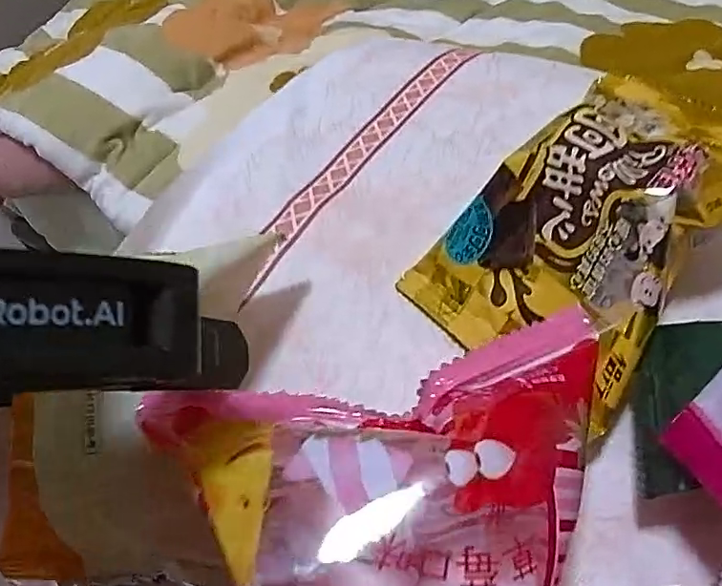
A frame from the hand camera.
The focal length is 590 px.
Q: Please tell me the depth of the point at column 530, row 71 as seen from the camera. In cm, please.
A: It's roughly 25.3cm from the lens.
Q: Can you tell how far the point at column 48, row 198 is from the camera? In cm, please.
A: Its depth is about 77.4cm.
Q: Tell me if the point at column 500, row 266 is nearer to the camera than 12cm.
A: nope
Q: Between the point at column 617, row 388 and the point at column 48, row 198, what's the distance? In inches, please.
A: Just about 33.2in.
